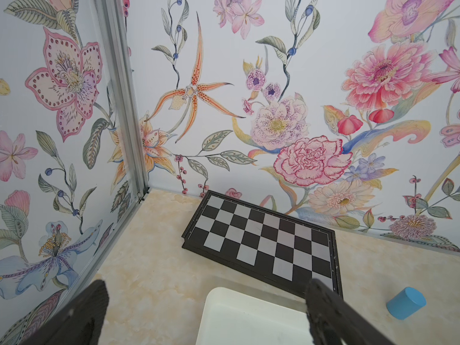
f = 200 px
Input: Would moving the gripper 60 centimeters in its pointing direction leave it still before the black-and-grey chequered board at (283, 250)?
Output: No.
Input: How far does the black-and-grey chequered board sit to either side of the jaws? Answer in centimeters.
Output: 15.8 centimeters right.
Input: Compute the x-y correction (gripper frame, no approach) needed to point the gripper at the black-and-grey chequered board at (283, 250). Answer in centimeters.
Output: 15.8 centimeters right, 23.1 centimeters down.
